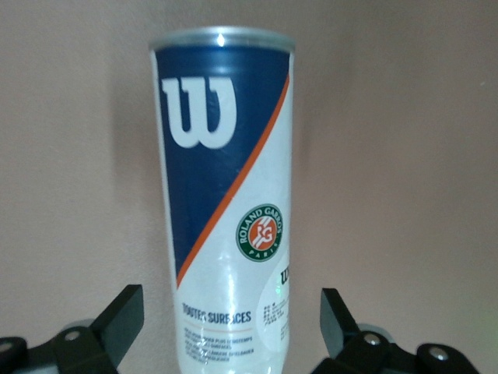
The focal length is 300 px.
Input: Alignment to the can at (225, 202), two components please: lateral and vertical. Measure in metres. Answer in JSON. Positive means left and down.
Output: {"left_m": 0.002, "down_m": -0.058}
